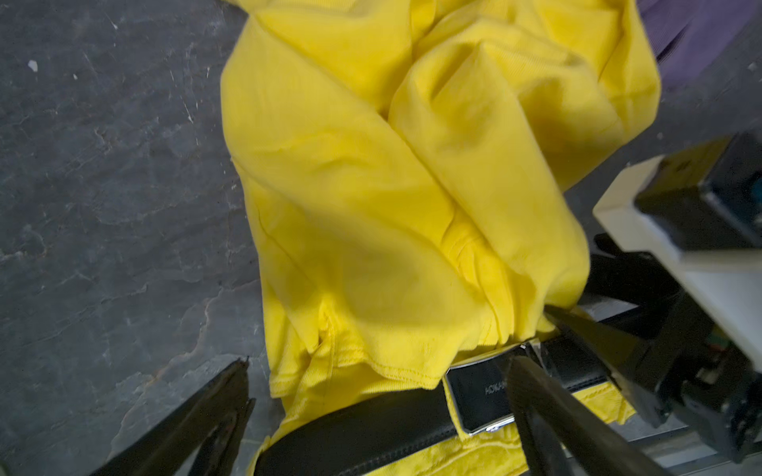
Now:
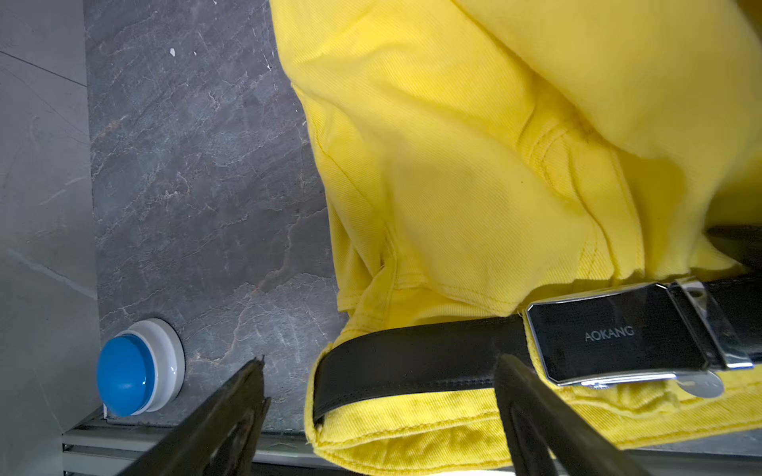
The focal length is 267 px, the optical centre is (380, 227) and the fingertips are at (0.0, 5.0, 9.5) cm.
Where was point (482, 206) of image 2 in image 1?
[419, 299]
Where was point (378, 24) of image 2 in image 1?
[342, 142]
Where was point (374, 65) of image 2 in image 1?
[336, 175]
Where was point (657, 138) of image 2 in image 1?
[526, 265]
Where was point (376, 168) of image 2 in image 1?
[323, 254]
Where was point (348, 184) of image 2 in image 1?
[292, 267]
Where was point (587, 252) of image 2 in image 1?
[485, 328]
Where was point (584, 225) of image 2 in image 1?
[483, 308]
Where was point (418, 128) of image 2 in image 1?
[373, 235]
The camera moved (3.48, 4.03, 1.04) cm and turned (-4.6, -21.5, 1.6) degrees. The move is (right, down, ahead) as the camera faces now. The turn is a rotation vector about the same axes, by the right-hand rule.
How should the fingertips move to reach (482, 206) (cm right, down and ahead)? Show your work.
Match in image 1: (419, 299)
Lens distortion: small, but non-square pixels can throw off triangulation
Estimated depth ≈ 15.0 cm
Right of the camera = (x − centre x) × depth ÷ focal length = (482 − 380) × 15.0 ÷ 267 = 5.7 cm
Down from the camera = (y − centre y) × depth ÷ focal length = (206 − 227) × 15.0 ÷ 267 = -1.2 cm
From the fingertips = (right, down, depth) − fingertips = (5.7, -1.2, 15.0) − (0.0, 5.0, 9.5) = (5.7, -6.2, 5.5) cm
Between the fingers? no
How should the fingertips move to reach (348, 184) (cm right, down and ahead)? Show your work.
Match in image 1: (292, 267)
Lens distortion: small, but non-square pixels can throw off triangulation
Estimated depth ≈ 19.3 cm
Right of the camera ≈ -2.3 cm
Down from the camera ≈ -2.9 cm
From the fingertips = (right, down, depth) − fingertips = (-2.3, -2.9, 19.3) − (0.0, 5.0, 9.5) = (-2.3, -7.9, 9.8) cm
Between the fingers? no
